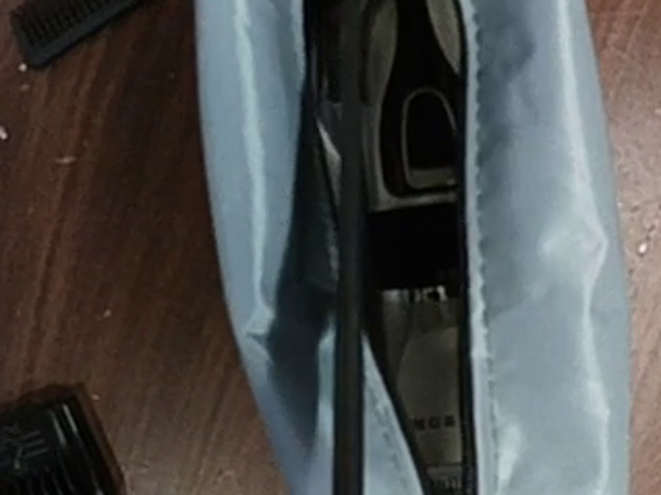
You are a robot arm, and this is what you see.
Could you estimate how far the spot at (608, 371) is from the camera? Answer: 118 millimeters
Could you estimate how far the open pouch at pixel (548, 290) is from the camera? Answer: 117 millimeters
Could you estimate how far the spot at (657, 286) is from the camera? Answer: 205 millimeters
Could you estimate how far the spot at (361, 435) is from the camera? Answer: 95 millimeters
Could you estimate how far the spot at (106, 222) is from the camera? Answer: 205 millimeters
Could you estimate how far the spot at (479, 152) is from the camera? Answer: 119 millimeters
